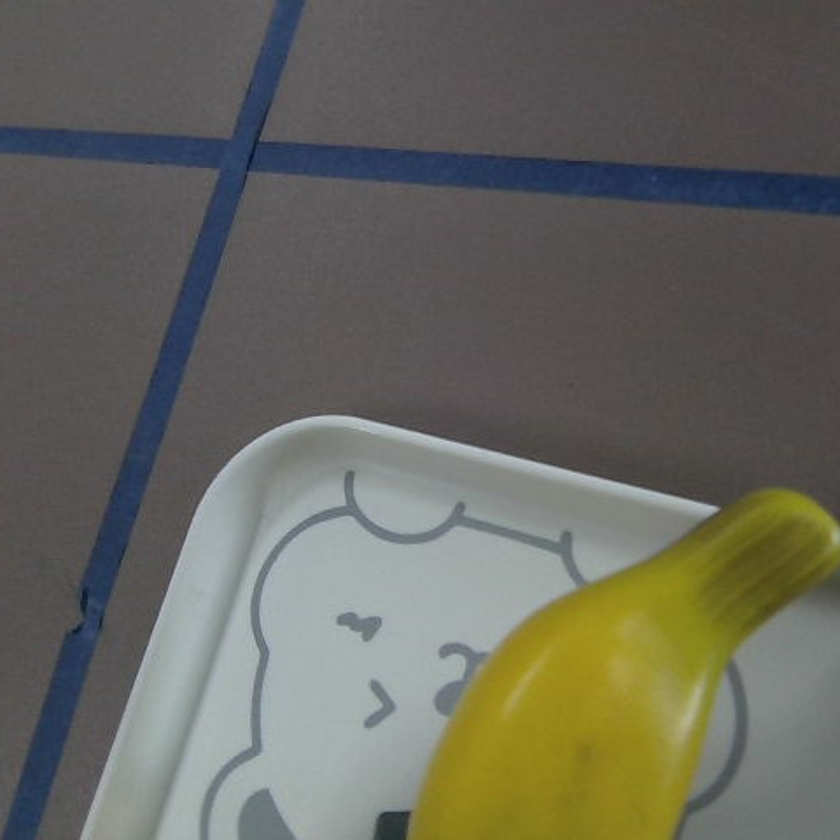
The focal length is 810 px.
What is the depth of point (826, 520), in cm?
15.5
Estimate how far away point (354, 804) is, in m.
0.18
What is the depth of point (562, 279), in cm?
20.0
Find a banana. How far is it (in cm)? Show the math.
Location: (573, 735)
Edges: (528, 619), (706, 728)
Span in pixels = √((706 - 528)² + (728 - 619)²) = 209 px
Real span ≈ 3.6 cm
Distance = focal length · real span / span in pixels = 810 · 3.6 / 209 = 14.0 cm
